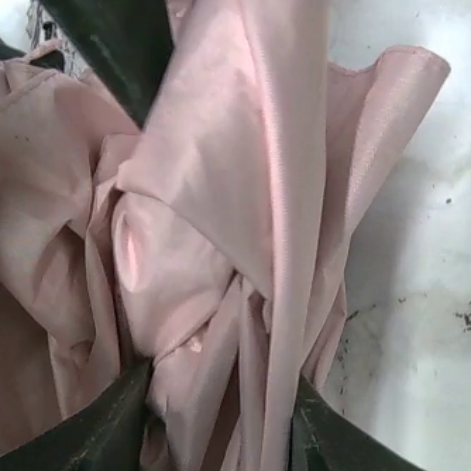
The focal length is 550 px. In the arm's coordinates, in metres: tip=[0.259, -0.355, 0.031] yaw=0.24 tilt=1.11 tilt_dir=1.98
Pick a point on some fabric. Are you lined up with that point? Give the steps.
Fabric: pixel (37, 248)
Spot straight below the gripper: (216, 380)
Offset right in the picture ~ -0.023 m
Offset up in the picture ~ 0.025 m
Picture right, in the arm's axes = (cos(yaw), sin(yaw)) = (cos(0.24), sin(0.24)) = (0.971, 0.238)
Picture up, in the arm's axes = (-sin(yaw), cos(yaw)) = (-0.238, 0.971)
Move = offset right * picture right + offset up * picture up = -0.023 * (0.971, 0.238) + 0.025 * (-0.238, 0.971) = (-0.028, 0.019) m
New position = tip + move = (0.259, -0.355) + (-0.028, 0.019) = (0.231, -0.336) m
Distance to move = sqrt((-0.028)**2 + 0.019**2) = 0.034 m
Lined up (within 0.02 m)? 0.034 >= 0.02, so no
